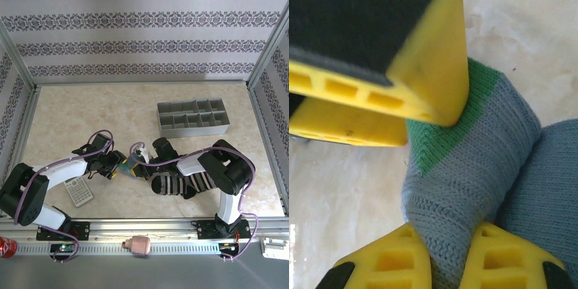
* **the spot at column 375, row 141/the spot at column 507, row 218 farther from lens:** the spot at column 375, row 141
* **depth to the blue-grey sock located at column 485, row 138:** 81 mm
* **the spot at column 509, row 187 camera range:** 93 mm
